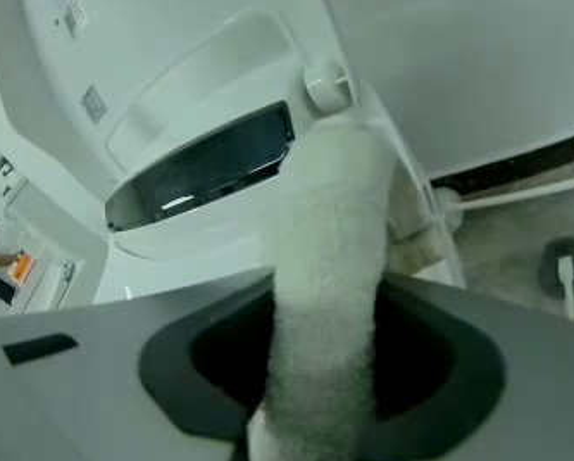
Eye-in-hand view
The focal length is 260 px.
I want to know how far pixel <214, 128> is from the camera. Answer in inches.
6.7 in
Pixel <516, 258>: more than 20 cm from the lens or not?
Yes
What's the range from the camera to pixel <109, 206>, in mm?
291 mm
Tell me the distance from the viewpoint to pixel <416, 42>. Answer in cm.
28.1 cm
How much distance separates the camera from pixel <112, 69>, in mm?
222 mm
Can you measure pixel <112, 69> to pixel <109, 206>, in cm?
15.6 cm
